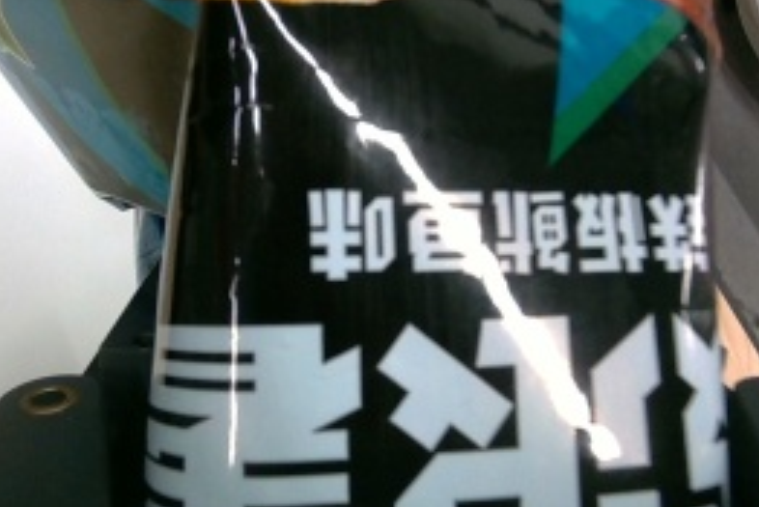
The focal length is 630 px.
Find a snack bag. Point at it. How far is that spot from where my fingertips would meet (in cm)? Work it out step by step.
Where the fingertips would meet: pixel (373, 279), depth ≈ 11.2 cm
Snack bag: pixel (438, 395), depth ≈ 5.8 cm
Forward = object depth - fingertip depth = 5.8 - 11.2 = -5.4 cm
Right of the fingertips ≈ 0.2 cm
Down from the fingertips ≈ 0.8 cm
Total distance = √(forward² + right² + down²) = √((-5.4)² + 0.2² + 0.8²) = 5.5 cm
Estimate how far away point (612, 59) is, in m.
0.061
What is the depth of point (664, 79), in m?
0.061
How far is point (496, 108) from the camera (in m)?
0.060
